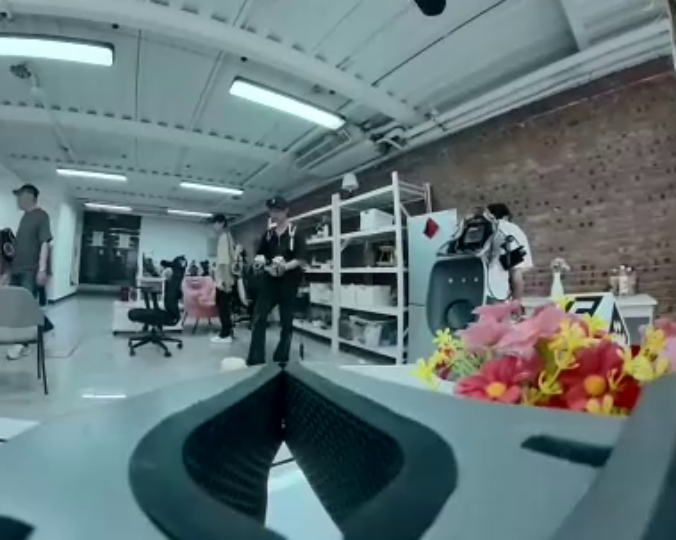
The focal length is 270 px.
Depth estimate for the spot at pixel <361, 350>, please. 3.514 metres
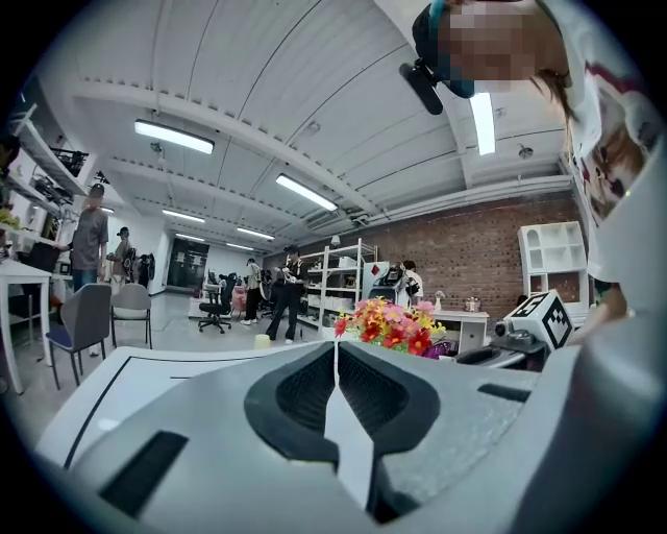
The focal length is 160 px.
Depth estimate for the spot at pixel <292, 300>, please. 2.611 metres
